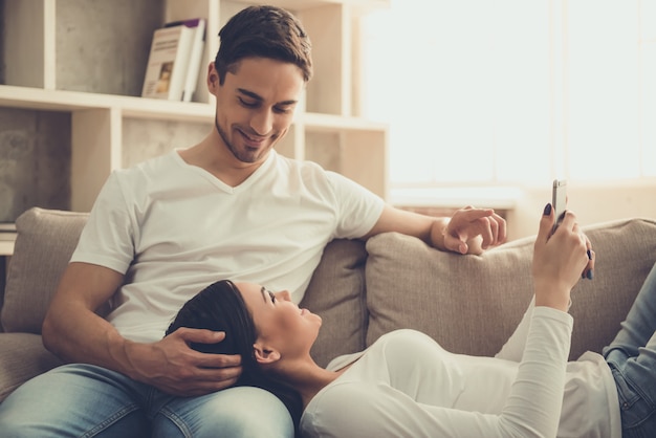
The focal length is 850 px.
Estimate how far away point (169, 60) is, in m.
2.96
